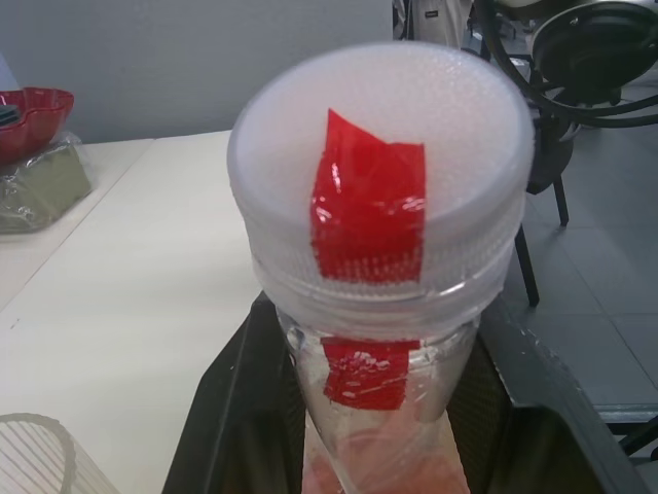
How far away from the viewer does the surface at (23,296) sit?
34.8 centimetres
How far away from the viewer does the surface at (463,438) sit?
7.0 centimetres
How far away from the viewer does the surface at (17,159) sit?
42.2 centimetres
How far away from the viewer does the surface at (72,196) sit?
47.2 centimetres
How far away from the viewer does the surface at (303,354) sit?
6.1 centimetres
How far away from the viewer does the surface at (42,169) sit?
43.5 centimetres
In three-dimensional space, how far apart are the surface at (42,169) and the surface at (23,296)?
16.0 centimetres
